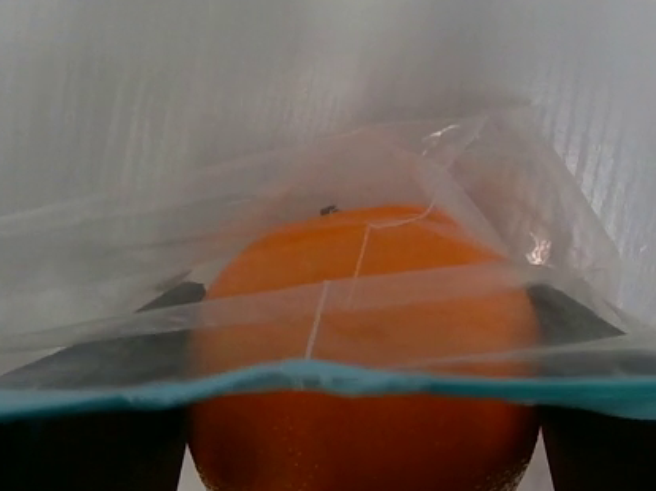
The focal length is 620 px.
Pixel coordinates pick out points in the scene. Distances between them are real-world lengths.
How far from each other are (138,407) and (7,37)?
0.112 meters

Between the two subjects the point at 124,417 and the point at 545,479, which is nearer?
the point at 124,417

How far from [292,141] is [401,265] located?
0.206 ft

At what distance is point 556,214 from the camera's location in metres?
0.161

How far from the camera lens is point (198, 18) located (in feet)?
0.523

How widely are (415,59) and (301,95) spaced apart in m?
0.031

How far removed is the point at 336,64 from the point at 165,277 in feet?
0.241

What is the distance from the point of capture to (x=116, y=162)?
16.9cm

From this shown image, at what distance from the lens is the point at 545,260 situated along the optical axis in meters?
0.163

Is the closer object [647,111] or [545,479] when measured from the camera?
[647,111]

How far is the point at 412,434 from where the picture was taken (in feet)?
0.345

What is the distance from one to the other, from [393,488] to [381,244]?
1.68 inches

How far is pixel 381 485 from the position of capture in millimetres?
107

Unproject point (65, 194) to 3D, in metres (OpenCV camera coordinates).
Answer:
(-0.070, -0.014, 0.172)

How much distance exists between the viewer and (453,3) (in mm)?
153

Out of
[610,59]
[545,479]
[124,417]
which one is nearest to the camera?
[124,417]

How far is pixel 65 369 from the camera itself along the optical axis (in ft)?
0.312

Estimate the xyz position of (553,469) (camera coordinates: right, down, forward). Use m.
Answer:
(0.047, 0.046, 0.127)

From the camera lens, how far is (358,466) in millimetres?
107

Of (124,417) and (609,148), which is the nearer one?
(124,417)

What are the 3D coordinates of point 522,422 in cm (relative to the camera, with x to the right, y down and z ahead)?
(3.6, 3.2, 11.2)

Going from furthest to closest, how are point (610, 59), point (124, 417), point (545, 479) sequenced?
point (545, 479) → point (610, 59) → point (124, 417)

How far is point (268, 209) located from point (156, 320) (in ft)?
0.184
